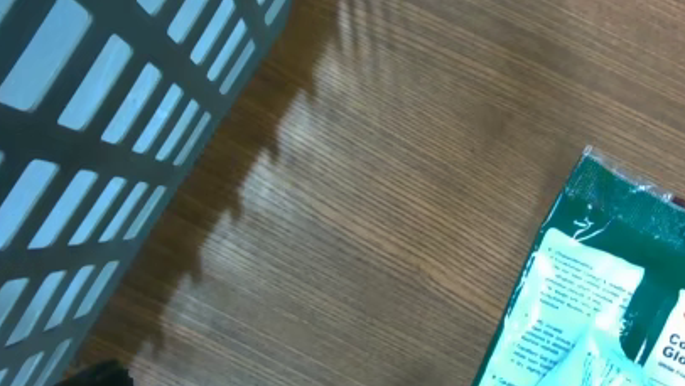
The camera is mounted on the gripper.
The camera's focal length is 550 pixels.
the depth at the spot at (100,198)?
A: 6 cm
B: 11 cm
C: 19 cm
C

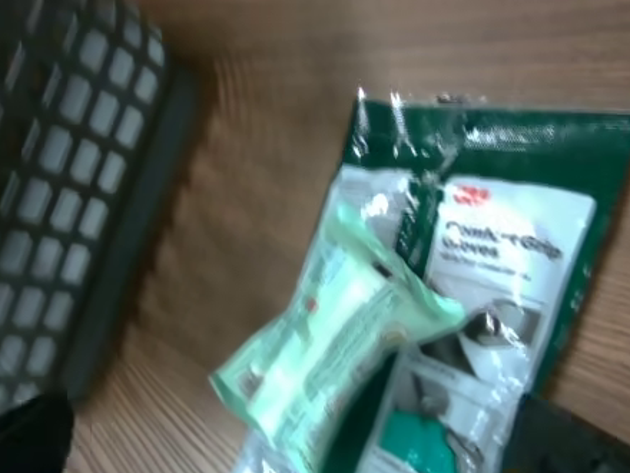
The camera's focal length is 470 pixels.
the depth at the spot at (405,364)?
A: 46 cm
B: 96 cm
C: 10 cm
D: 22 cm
D

